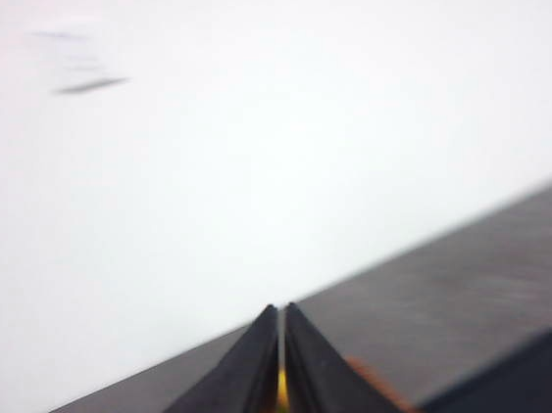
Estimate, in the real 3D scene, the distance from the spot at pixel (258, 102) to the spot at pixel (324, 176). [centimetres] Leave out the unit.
18.6
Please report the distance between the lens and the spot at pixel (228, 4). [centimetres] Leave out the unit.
69.4
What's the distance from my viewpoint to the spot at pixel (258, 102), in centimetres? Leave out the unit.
74.5
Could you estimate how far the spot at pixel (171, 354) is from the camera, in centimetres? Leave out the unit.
77.4
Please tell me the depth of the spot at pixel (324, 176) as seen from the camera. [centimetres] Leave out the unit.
82.5
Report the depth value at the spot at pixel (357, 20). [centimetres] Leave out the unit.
78.8
